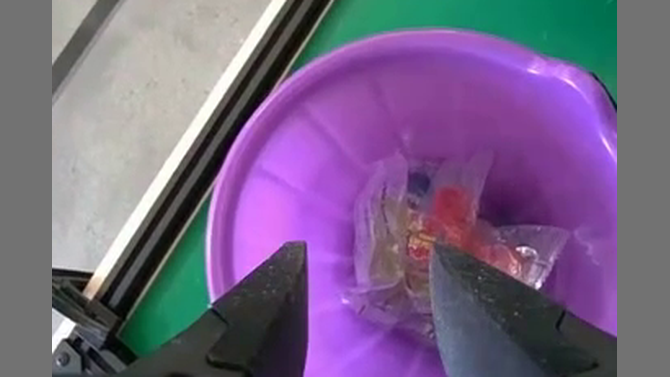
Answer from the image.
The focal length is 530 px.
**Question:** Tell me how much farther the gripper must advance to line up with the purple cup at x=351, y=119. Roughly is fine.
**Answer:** about 0.15 m

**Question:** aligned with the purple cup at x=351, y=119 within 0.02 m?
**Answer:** yes

